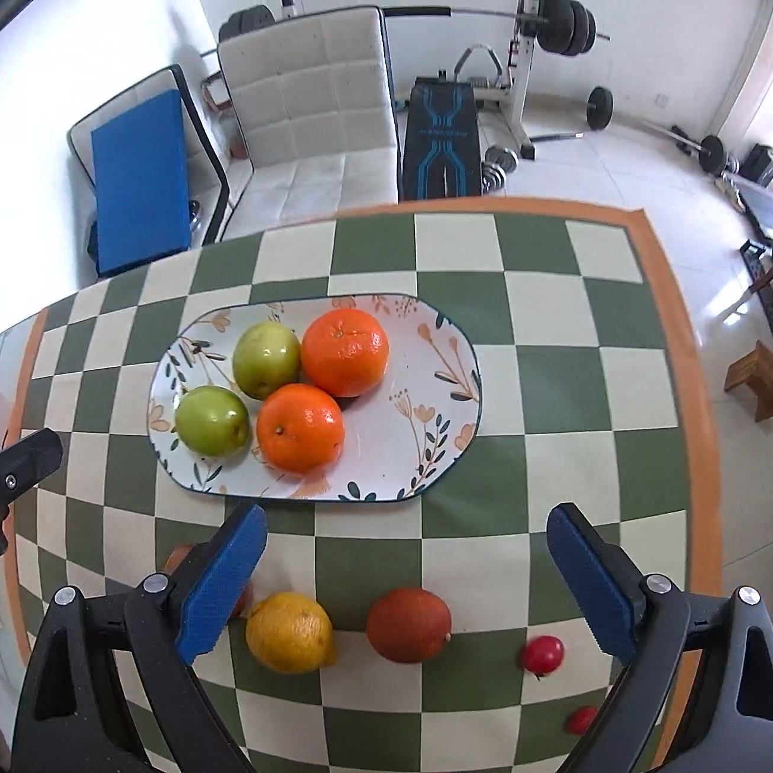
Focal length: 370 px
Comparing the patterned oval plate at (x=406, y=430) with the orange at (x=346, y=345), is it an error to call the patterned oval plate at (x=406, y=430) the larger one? no
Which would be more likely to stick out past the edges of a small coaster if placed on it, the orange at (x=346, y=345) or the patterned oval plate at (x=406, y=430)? the patterned oval plate
